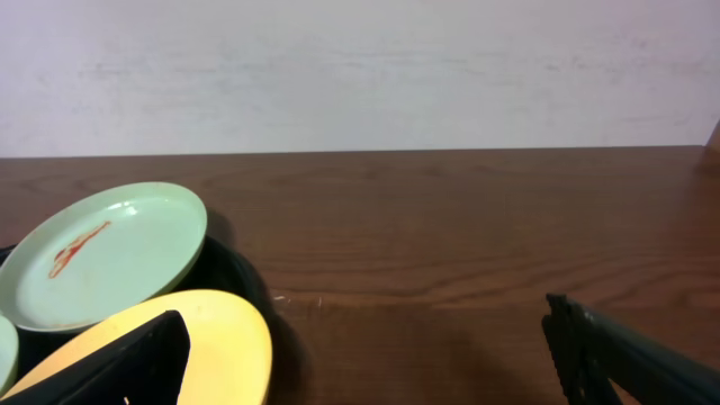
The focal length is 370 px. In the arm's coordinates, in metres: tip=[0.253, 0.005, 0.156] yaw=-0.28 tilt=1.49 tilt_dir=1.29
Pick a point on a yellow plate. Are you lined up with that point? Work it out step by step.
Yellow plate: pixel (214, 336)
Going straight down, the gripper lands: below the picture
Offset right in the picture ≈ -0.109 m
Offset up in the picture ≈ 0.118 m
Picture right, in the arm's axes = (cos(yaw), sin(yaw)) = (cos(-0.28), sin(-0.28)) = (0.961, -0.276)
Picture up, in the arm's axes = (-sin(yaw), cos(yaw)) = (0.276, 0.961)
Move = offset right * picture right + offset up * picture up = -0.109 * (0.961, -0.276) + 0.118 * (0.276, 0.961) = (-0.072, 0.143) m
New position = tip + move = (0.253, 0.005) + (-0.072, 0.143) = (0.181, 0.148) m
Distance to move = sqrt((-0.072)^2 + 0.143^2) = 0.160 m
Lined up (within 0.02 m)? 0.160 >= 0.02, so no
